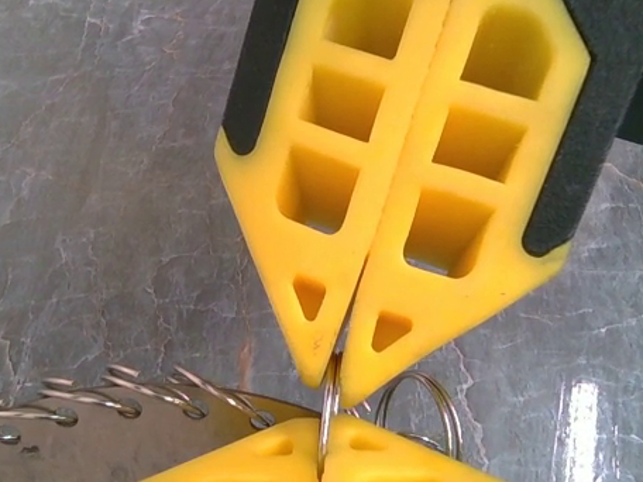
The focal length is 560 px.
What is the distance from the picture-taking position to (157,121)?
11.30 inches

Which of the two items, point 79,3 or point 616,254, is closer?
point 616,254

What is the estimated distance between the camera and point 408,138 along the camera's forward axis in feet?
0.246

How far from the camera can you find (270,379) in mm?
211

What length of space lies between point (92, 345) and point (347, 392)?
0.544 feet

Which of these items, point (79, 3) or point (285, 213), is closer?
point (285, 213)

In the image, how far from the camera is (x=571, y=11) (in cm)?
7.0

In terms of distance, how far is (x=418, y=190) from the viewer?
0.075m

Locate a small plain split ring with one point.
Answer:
(420, 399)

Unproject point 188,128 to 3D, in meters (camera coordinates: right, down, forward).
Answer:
(-0.069, -0.058, 0.285)

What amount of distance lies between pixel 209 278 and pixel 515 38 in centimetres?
18.1

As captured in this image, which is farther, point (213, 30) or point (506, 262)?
point (213, 30)

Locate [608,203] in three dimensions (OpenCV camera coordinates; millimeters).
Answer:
(138, -18, 267)

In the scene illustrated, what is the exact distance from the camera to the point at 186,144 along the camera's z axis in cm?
27.8

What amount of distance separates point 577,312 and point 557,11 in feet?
0.620

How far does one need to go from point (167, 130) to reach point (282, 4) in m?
0.223

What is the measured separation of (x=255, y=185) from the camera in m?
0.077

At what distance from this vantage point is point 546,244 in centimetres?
7.2
